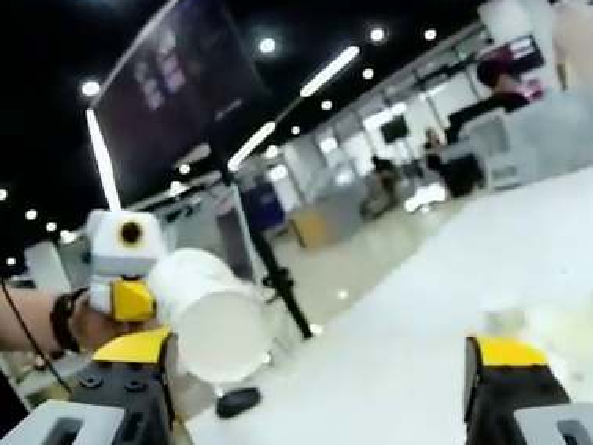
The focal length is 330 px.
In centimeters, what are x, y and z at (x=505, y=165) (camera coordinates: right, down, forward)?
(145.2, -36.9, 197.7)

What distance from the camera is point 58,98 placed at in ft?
8.43

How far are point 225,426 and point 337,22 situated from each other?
4.22m

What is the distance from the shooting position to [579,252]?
0.45 m

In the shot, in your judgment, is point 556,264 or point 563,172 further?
point 563,172

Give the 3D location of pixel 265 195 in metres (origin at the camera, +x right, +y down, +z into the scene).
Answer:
(-0.531, -0.448, 5.628)

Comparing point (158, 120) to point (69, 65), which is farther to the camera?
point (69, 65)

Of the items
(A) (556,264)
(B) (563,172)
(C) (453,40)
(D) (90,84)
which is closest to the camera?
(A) (556,264)

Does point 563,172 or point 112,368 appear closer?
point 112,368

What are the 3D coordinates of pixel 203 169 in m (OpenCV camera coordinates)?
(-1.718, -0.962, 5.952)

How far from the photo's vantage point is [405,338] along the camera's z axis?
1.853 ft

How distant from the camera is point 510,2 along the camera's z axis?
343.5 cm

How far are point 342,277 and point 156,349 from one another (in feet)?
12.37

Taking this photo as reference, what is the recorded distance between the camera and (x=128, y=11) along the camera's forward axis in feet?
6.74

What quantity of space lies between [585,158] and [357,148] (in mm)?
4776

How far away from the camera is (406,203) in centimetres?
530.8

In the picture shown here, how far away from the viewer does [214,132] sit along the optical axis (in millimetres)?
705

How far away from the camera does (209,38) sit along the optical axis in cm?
62.1

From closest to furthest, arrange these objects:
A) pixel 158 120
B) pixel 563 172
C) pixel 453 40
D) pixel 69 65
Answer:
pixel 158 120
pixel 563 172
pixel 69 65
pixel 453 40

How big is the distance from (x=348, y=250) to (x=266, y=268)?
3919mm

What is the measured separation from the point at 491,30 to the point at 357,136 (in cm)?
290.3

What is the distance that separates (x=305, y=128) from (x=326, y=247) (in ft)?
6.72

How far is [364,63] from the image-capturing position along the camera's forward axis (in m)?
5.20
